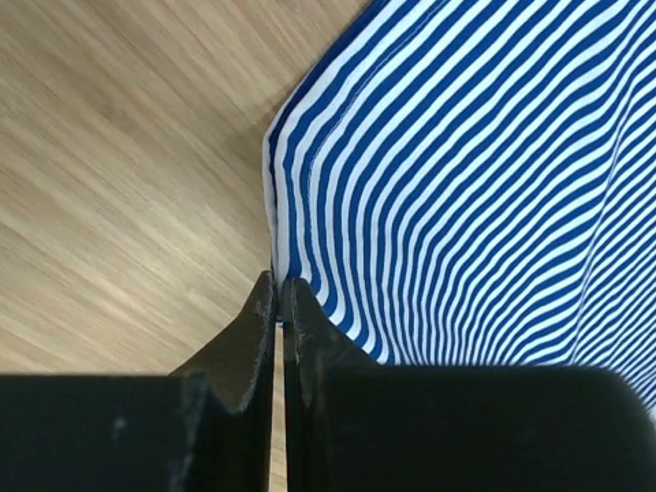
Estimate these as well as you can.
How far back from the lens is the spot at (298,271)?
around 0.230 m

How much distance separates the camera from the spot at (242,246)?
around 0.217 m

What's the depth of the spot at (118,153) in this frame?
around 0.179 m

Say how far the spot at (298,271) is from the spot at (253,116).
around 0.070 m

